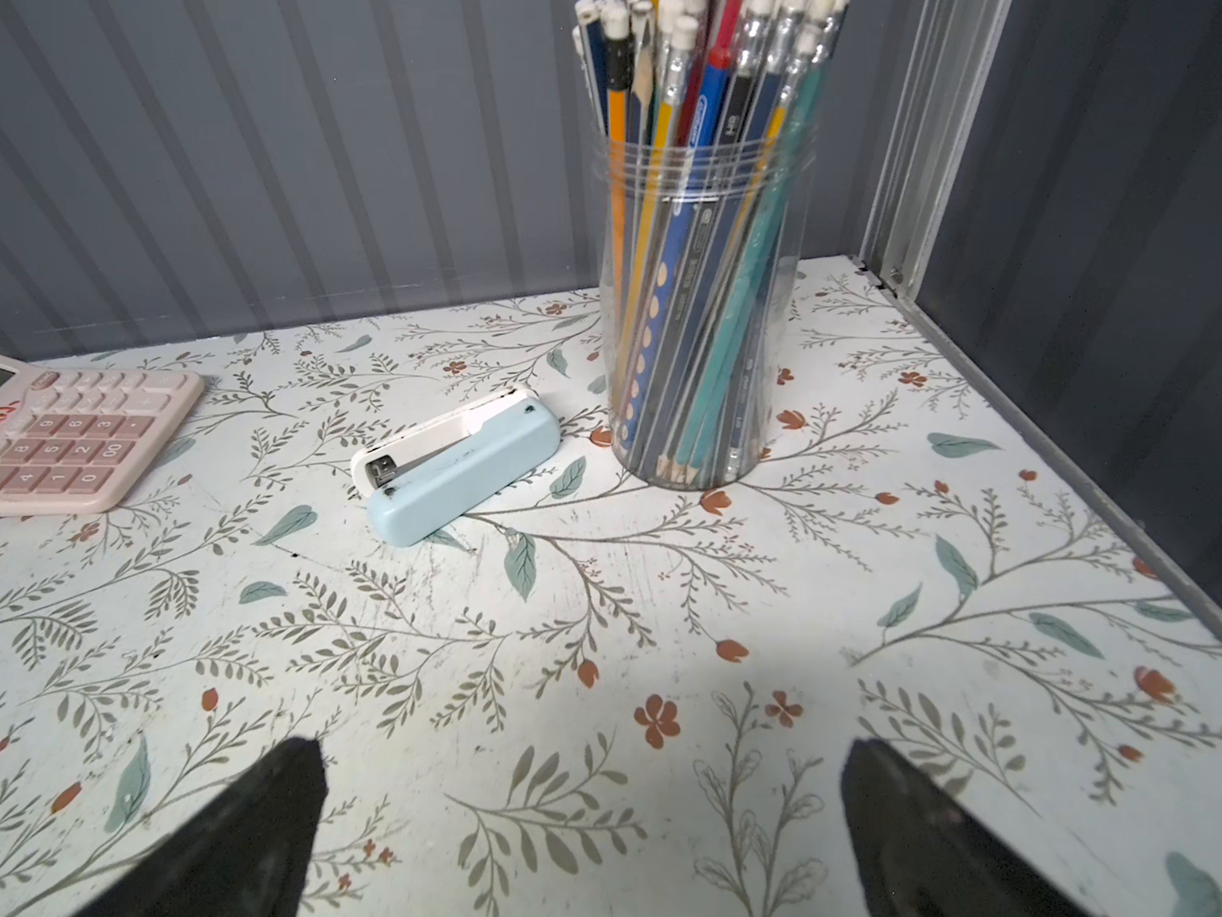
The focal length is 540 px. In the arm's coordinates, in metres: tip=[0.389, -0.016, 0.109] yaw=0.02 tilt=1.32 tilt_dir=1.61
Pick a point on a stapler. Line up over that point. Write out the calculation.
Stapler: at (439, 467)
Spot straight below the gripper: (604, 910)
Offset right in the picture ≈ -0.074 m
Offset up in the picture ≈ 0.157 m
Picture right, in the arm's axes = (cos(yaw), sin(yaw)) = (cos(0.02), sin(0.02)) = (1.000, 0.020)
Picture up, in the arm's axes = (-sin(yaw), cos(yaw)) = (-0.020, 1.000)
Move = offset right * picture right + offset up * picture up = -0.074 * (1.000, 0.020) + 0.157 * (-0.020, 1.000) = (-0.077, 0.156) m
New position = tip + move = (0.389, -0.016) + (-0.077, 0.156) = (0.312, 0.140) m
Distance to move = sqrt((-0.077)^2 + 0.156^2) = 0.174 m
Already lined up (within 0.02 m)? 0.174 >= 0.02, so no
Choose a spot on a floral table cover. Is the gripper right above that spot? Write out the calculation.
Floral table cover: at (583, 690)
Spot straight below the gripper: (604, 910)
Offset right in the picture ≈ -0.007 m
Offset up in the picture ≈ 0.063 m
Picture right, in the arm's axes = (cos(yaw), sin(yaw)) = (cos(0.02), sin(0.02)) = (1.000, 0.020)
Picture up, in the arm's axes = (-sin(yaw), cos(yaw)) = (-0.020, 1.000)
Move = offset right * picture right + offset up * picture up = -0.007 * (1.000, 0.020) + 0.063 * (-0.020, 1.000) = (-0.008, 0.063) m
New position = tip + move = (0.389, -0.016) + (-0.008, 0.063) = (0.381, 0.047) m
Distance to move = sqrt((-0.008)^2 + 0.063^2) = 0.064 m
Lined up (within 0.02 m)? 0.064 >= 0.02, so no
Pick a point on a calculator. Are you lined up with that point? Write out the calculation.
Calculator: at (9, 438)
Spot straight below the gripper: (604, 910)
Offset right in the picture ≈ -0.348 m
Offset up in the picture ≈ 0.213 m
Picture right, in the arm's axes = (cos(yaw), sin(yaw)) = (cos(0.02), sin(0.02)) = (1.000, 0.020)
Picture up, in the arm's axes = (-sin(yaw), cos(yaw)) = (-0.020, 1.000)
Move = offset right * picture right + offset up * picture up = -0.348 * (1.000, 0.020) + 0.213 * (-0.020, 1.000) = (-0.352, 0.206) m
New position = tip + move = (0.389, -0.016) + (-0.352, 0.206) = (0.037, 0.190) m
Distance to move = sqrt((-0.352)^2 + 0.206^2) = 0.408 m
Lined up (within 0.02 m)? 0.408 >= 0.02, so no
